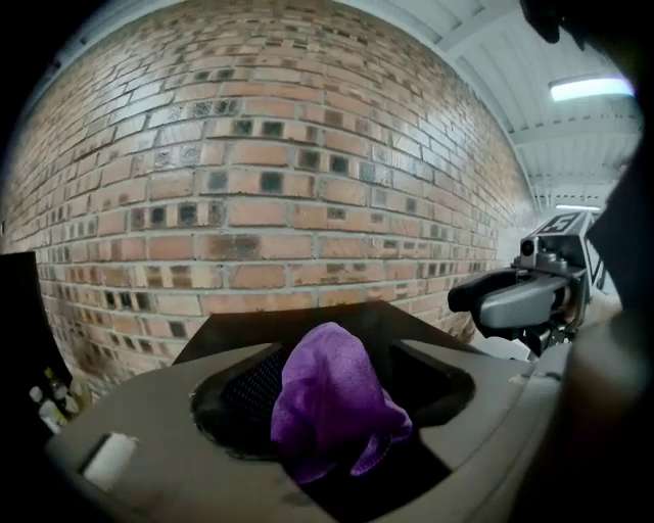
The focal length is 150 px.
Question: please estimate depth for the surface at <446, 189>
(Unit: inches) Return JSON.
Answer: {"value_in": 17.3}

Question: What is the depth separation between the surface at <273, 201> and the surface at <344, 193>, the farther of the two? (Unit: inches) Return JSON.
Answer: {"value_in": 1.8}

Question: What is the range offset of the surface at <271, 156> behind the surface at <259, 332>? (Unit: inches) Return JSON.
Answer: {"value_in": 1.6}

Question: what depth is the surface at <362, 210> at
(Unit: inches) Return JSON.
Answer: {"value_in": 13.5}

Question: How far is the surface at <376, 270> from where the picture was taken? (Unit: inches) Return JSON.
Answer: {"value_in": 15.0}

